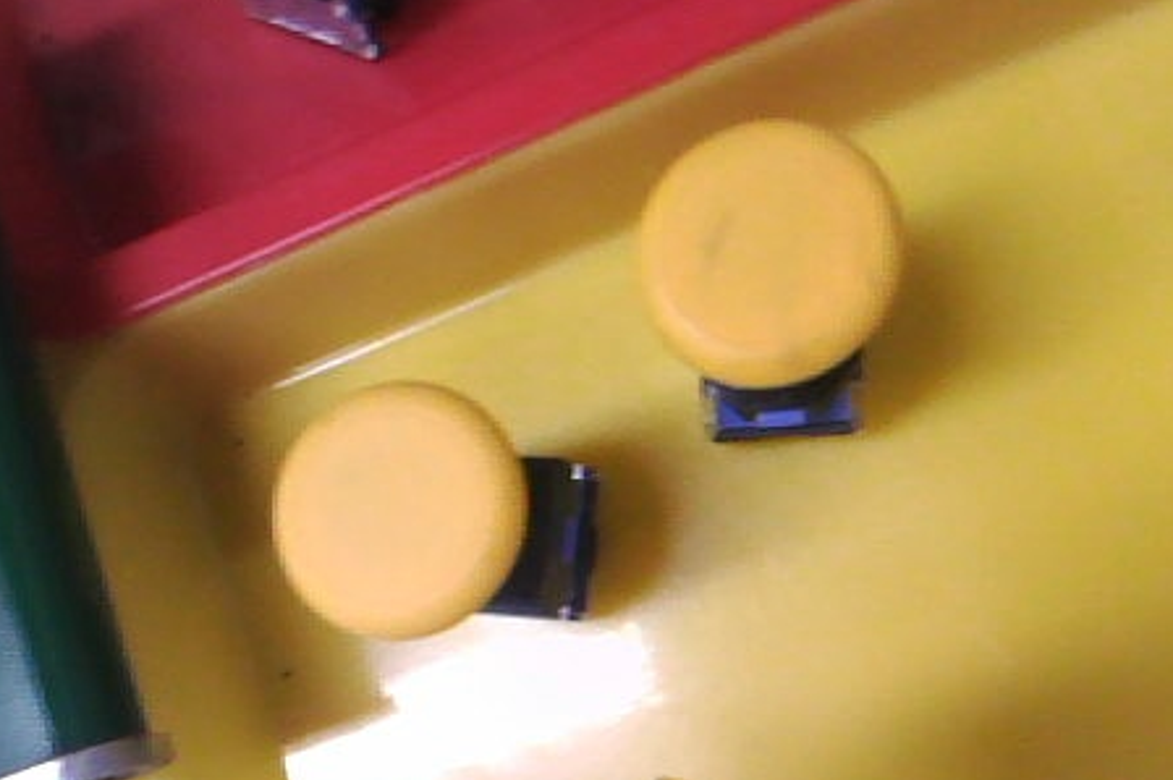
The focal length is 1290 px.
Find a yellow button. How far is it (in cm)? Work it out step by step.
Pixel: (771, 231)
Edges: (772, 121), (772, 386)
Apparent size = 386 - 121 = 265 px
Actual size ~ 3.8 cm
Distance = focal length * actual size / apparent size = 1290 * 3.8 / 265 = 18.5 cm
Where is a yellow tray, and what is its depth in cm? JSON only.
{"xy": [1085, 629], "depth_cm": 24.2}
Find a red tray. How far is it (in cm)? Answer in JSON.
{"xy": [166, 140], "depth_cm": 28.2}
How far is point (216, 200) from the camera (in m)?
0.278
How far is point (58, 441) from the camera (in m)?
0.225
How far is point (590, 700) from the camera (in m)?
0.259
